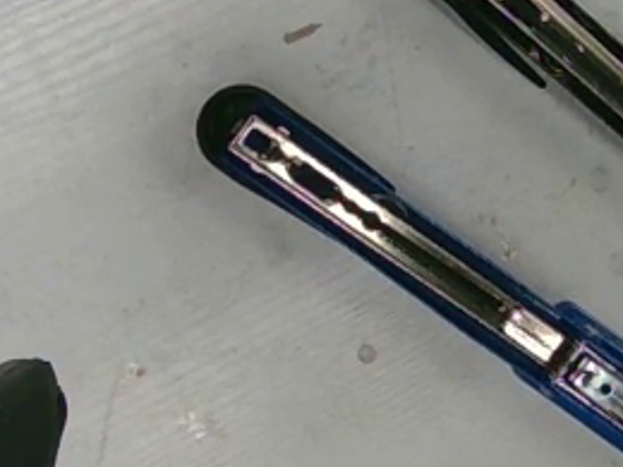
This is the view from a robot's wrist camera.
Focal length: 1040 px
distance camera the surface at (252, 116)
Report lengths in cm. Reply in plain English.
The camera sees the surface at (252, 116) at a depth of 31 centimeters.
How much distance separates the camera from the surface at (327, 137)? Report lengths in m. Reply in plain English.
Seen from the camera, the surface at (327, 137) lies at a depth of 0.33 meters.
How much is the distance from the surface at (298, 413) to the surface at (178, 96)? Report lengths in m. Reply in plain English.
The distance of the surface at (298, 413) from the surface at (178, 96) is about 0.11 meters.
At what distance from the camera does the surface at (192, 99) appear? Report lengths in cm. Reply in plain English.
The depth of the surface at (192, 99) is 34 centimeters.
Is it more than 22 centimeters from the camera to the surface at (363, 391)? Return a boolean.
true
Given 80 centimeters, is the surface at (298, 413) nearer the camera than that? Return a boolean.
true
